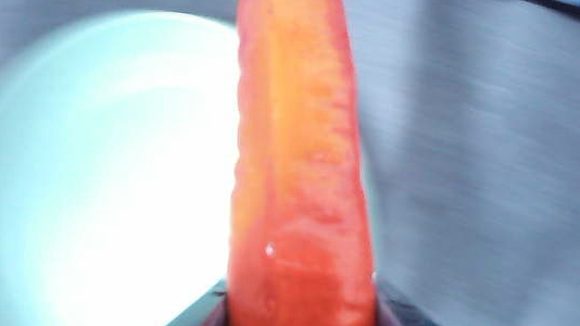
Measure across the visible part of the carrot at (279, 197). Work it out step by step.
Physical size ≈ 3.1 cm
Opposite edges: (232, 199), (363, 196)
Size in the image = √((363 − 232)² + (199 − 196)²) = 131 px
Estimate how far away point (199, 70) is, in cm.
23.1
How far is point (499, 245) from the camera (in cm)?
21.2
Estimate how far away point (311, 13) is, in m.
0.12
